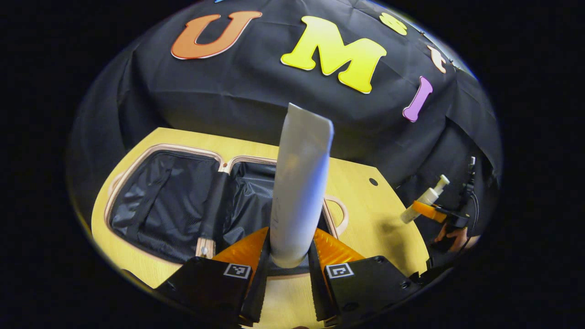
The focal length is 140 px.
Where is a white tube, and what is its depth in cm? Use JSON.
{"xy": [307, 129], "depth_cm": 6.6}
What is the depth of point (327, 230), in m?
0.247
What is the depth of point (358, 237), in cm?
31.5
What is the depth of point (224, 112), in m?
0.417
